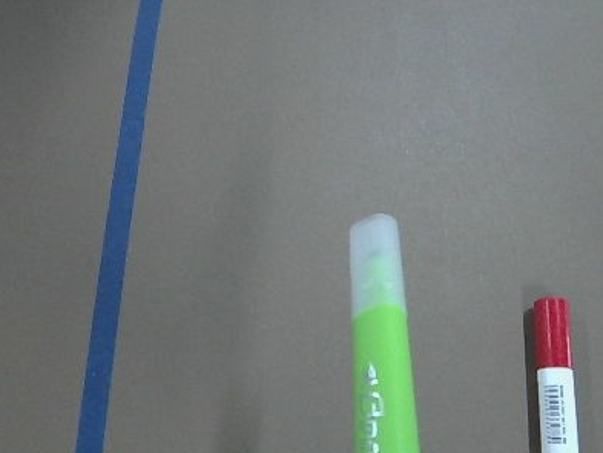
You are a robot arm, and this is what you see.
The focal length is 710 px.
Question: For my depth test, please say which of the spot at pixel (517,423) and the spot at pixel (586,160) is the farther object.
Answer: spot at pixel (586,160)

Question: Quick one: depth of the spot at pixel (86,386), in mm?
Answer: 285

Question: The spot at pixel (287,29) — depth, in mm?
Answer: 353

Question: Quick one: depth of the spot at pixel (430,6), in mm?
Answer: 367

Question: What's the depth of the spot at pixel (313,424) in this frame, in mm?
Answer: 289

